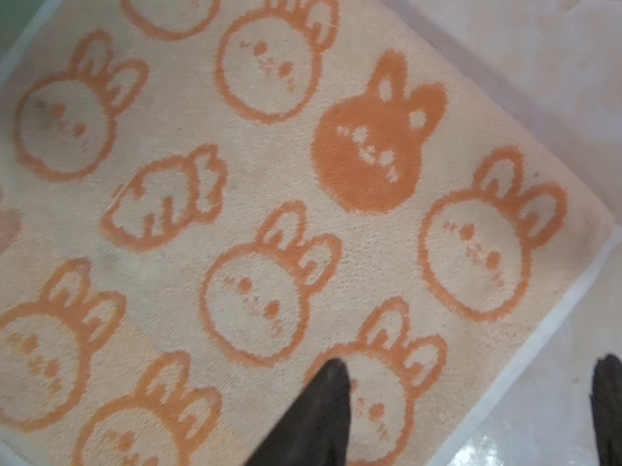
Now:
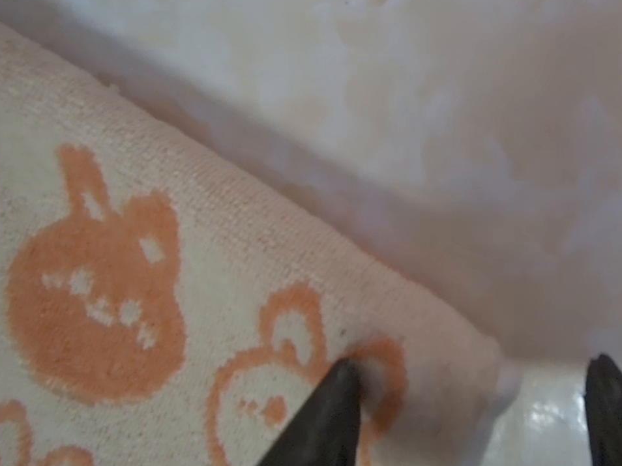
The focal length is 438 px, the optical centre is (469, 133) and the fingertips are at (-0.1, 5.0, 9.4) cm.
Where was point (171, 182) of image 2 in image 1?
[447, 79]
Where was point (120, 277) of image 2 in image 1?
[387, 135]
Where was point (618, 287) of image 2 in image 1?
out of view
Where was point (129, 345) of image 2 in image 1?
[381, 178]
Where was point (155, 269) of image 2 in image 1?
[413, 132]
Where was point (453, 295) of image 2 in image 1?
[588, 182]
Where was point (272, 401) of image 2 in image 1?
[466, 226]
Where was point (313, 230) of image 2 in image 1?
[517, 124]
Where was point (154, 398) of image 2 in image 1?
[389, 214]
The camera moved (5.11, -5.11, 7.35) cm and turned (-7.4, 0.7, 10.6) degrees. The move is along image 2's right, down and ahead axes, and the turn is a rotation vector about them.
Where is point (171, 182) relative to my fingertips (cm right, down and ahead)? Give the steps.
In image 1: (447, 79)
Lens distortion: small
With the camera's turn undone = (447, 79) rotated by (7.4, -0.7, -10.6) degrees = (426, 26)
Shift in x = 426 - 171 = 255 px
Pixels from centre = 426 - 469 = -43 px
Depth = (focal length * move right - pixels from centre * move ahead) / shift = (438 * 5.11 - (-43) * 7.35) / 255 = (2238.18 - (-316.05)) / 255 = 2554.23 / 255 = 10.0 cm
Right of the camera = (x - centre x) * depth / focal length = (171 - 469) * 10.0 / 438 = -6.8 cm
Down from the camera = (y - centre y) * depth / focal length = (182 - 133) * 10.0 / 438 = 1.1 cm
Offset = (right, down, depth) - fingertips = (-6.8, 1.1, 10.0) - (-0.1, 5.0, 9.4) = (-6.7, -3.9, 0.6) cm
Between the fingers? no
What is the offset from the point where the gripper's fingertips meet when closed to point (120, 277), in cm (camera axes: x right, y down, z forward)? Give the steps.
In image 1: (387, 135)
Lens distortion: small
With the camera's turn undone = (387, 135) rotated by (7.4, -0.7, -10.6) degrees = (378, 94)
Shift in x = 378 - 120 = 258 px
Pixels from centre = 378 - 469 = -91 px
Depth = (focal length * move right - pixels from centre * move ahead) / shift = (438 * 5.11 - (-91) * 7.35) / 258 = (2238.18 - (-668.85)) / 258 = 2907.03 / 258 = 11.3 cm
Right of the camera ≈ -9.0 cm
Down from the camera ≈ 3.5 cm
Offset = (right, down, depth) - fingertips = (-9.0, 3.5, 11.3) - (-0.1, 5.0, 9.4) = (-8.9, -1.5, 1.9) cm
Between the fingers? no
